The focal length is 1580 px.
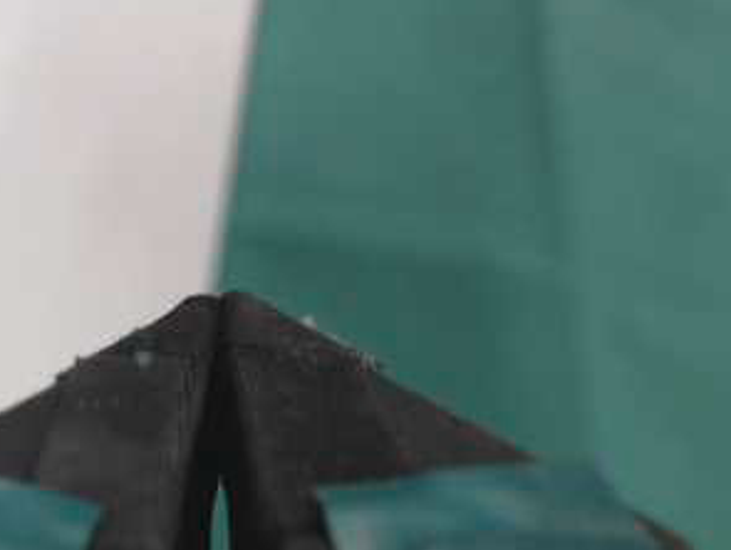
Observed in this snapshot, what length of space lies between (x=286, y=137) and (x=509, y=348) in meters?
0.12

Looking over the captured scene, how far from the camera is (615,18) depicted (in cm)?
66.6

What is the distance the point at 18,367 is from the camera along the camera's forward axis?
0.43 meters

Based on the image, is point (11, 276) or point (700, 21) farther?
point (700, 21)

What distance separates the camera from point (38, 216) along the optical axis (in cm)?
48.0

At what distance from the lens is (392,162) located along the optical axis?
548 millimetres

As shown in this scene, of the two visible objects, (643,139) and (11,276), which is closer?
(11,276)

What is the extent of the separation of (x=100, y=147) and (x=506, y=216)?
0.14m

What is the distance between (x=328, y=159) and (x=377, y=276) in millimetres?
61

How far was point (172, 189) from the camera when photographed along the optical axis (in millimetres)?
506

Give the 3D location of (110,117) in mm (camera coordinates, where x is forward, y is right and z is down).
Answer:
(527, -86, -53)

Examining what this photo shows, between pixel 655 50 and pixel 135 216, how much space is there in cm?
25.8

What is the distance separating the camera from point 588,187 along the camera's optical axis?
1.858ft

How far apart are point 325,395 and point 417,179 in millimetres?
429

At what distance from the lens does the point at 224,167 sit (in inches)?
20.50

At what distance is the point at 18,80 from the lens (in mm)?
532

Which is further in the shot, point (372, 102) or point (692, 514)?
point (372, 102)

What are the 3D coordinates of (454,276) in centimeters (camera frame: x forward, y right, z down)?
(50.7, 2.8, 0.0)

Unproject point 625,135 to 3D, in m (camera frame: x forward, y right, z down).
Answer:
(0.598, 0.095, -0.052)

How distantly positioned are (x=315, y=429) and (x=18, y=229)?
1.236 ft

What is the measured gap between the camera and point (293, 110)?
1.835ft
